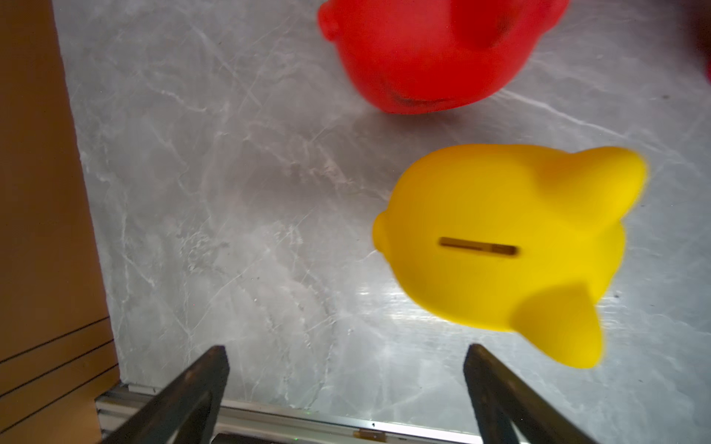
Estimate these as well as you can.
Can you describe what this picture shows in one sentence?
A wrist or gripper camera looks down at a yellow piggy bank and a partly visible red object on a grey marbled surface, with two dark gripper fingers at the bottom edge.

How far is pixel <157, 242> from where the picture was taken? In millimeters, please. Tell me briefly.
Estimated at 295 millimeters.

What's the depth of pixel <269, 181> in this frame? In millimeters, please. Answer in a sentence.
I'd estimate 244 millimeters.

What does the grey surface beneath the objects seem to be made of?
It seems to be made of marble or a marble-look material.

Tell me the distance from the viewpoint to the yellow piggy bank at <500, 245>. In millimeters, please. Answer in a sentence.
Its depth is about 108 millimeters.

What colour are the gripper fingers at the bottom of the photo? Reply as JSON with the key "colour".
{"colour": "black"}

